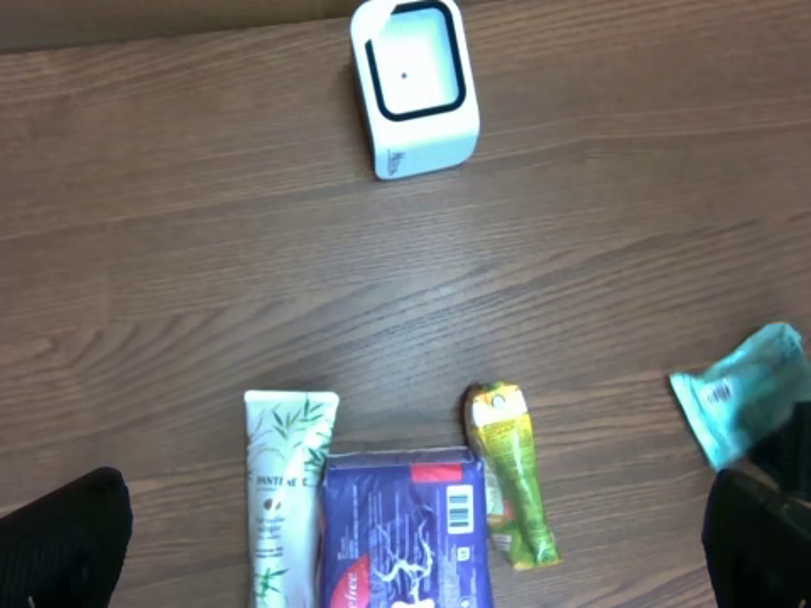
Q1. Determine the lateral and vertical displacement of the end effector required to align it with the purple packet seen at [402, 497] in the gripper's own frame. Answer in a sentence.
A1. Move the gripper 3 mm left and 225 mm down.

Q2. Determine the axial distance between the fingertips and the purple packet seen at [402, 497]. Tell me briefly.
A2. About 220 mm.

